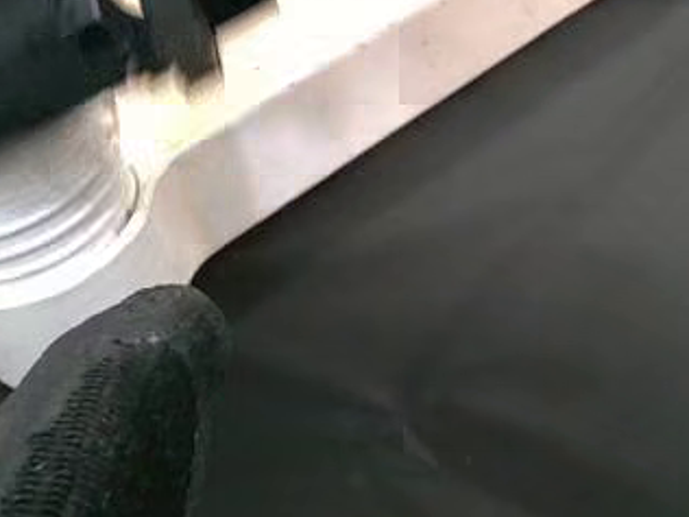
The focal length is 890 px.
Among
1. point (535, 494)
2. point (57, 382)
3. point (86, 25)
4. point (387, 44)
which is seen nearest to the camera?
point (57, 382)

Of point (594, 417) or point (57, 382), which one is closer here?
point (57, 382)

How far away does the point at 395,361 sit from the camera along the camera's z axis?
232mm

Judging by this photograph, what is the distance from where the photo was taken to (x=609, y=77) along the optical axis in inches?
11.90

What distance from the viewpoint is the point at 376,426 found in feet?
0.721

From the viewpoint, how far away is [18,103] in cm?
15.9

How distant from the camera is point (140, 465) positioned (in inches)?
2.97

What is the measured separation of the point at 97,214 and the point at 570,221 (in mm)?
131

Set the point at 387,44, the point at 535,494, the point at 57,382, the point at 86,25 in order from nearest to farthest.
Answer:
the point at 57,382
the point at 86,25
the point at 535,494
the point at 387,44

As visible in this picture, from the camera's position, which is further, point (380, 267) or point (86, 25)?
point (380, 267)

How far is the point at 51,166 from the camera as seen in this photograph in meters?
0.199

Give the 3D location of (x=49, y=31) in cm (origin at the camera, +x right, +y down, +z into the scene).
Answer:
(-4.9, -3.8, 15.0)

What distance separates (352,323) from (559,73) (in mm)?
129

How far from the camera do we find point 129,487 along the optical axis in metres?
0.073

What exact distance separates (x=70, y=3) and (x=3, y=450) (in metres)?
0.099

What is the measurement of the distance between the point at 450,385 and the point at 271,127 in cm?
9.2

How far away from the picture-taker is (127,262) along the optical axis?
0.226 meters

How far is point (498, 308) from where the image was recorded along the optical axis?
0.239 metres

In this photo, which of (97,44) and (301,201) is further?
(301,201)

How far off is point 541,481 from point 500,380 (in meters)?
0.029

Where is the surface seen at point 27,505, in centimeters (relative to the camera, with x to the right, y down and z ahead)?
(-2.3, 1.8, 6.6)

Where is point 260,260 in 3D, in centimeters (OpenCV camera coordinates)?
(-2.5, 0.1, 27.1)

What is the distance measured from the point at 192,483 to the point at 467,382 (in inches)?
5.59
